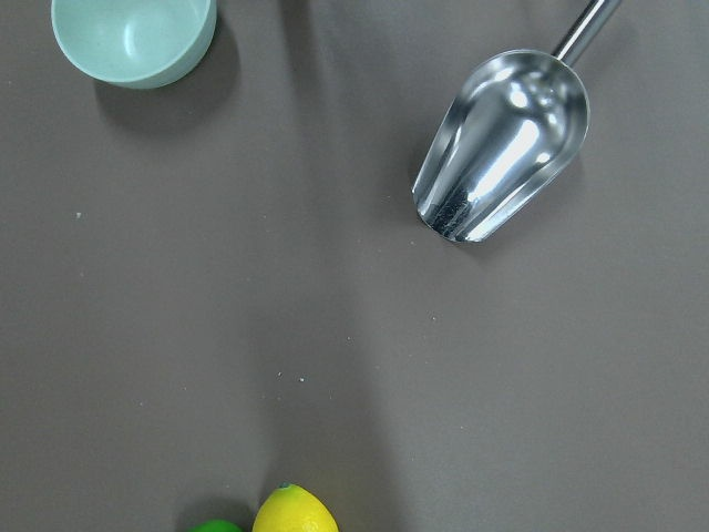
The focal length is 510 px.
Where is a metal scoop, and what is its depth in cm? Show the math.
Pixel: (513, 128)
Endpoints: (470, 77), (578, 149)
Size in the image = √((578 − 470)² + (149 − 77)²) = 130 px
Physical size ≈ 9.5 cm
Distance = focal length × physical size ÷ size in the image = 510 × 9.5 ÷ 130 = 37.3 cm
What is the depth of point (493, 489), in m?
0.394
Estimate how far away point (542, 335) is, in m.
0.398
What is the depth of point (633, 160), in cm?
39.8
